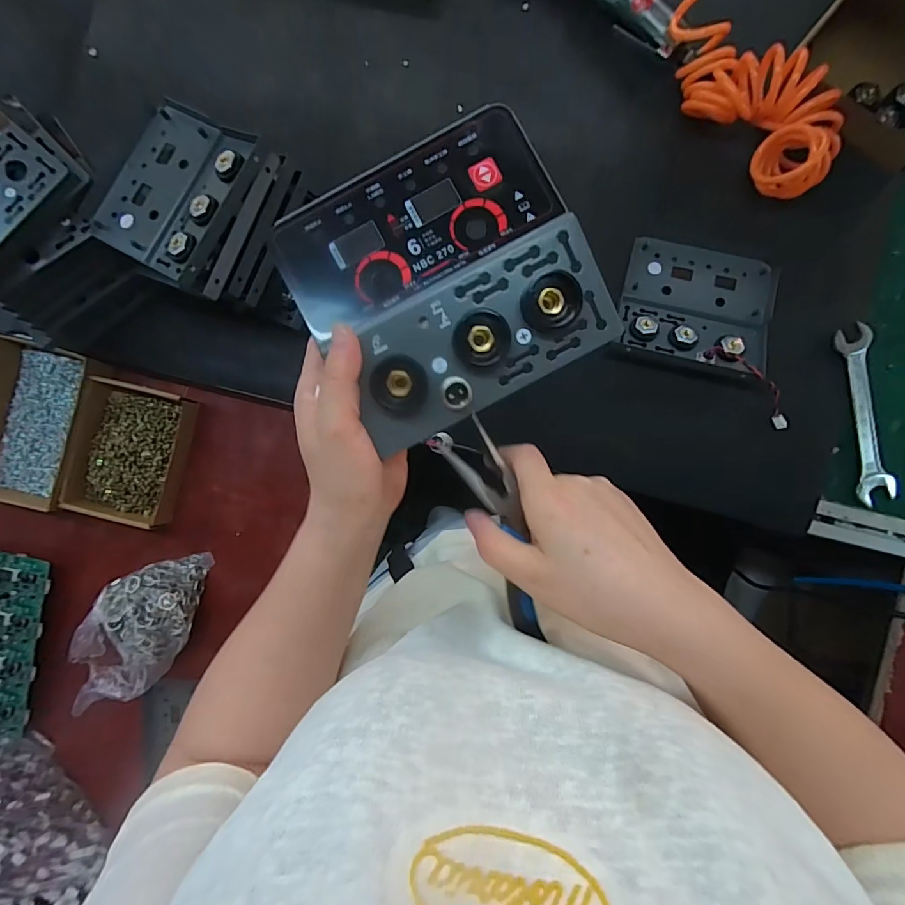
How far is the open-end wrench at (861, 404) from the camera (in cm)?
49.5
